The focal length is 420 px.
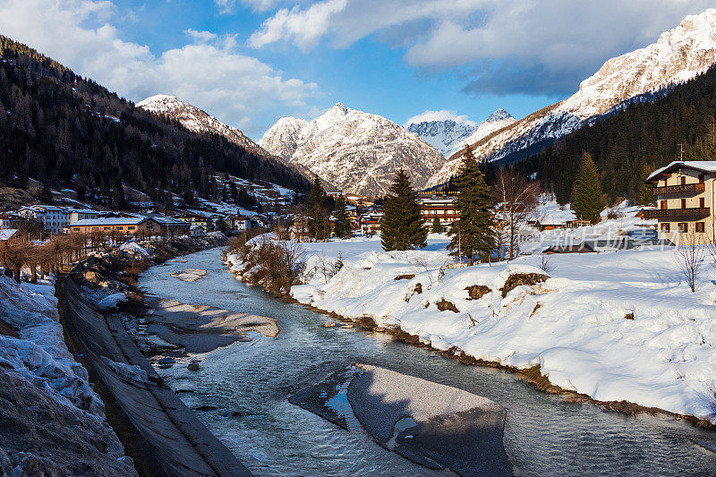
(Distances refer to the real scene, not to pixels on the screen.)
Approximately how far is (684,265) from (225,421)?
2865 cm

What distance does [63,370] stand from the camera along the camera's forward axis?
1238 cm

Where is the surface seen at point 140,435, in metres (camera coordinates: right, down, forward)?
(-6.05, 5.49, 11.62)

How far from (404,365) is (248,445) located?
10.5 meters

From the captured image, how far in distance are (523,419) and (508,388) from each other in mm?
3276

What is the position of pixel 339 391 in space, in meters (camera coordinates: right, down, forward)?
(-0.86, 7.15, 19.47)

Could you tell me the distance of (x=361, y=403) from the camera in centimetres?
1816

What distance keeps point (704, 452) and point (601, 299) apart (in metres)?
10.2

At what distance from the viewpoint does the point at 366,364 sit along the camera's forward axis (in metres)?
23.2

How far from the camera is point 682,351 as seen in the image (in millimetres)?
17781

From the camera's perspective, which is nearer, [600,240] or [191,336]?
[191,336]

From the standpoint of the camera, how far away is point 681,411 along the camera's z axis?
15.6 meters

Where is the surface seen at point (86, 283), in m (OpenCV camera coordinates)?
(-28.77, 4.74, 44.12)

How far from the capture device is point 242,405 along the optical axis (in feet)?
58.7

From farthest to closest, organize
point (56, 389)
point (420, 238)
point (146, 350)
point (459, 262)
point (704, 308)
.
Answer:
point (420, 238) > point (459, 262) > point (146, 350) > point (704, 308) > point (56, 389)

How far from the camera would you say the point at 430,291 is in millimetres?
31938

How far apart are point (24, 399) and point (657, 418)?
787 inches

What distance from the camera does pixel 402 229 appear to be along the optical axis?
53.1 metres

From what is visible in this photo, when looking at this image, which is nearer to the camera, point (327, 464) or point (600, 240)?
point (327, 464)

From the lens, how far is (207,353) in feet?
83.7

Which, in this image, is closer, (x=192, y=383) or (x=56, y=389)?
(x=56, y=389)

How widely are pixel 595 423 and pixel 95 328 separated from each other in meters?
29.2

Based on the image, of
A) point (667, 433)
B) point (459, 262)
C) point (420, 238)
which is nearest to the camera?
point (667, 433)
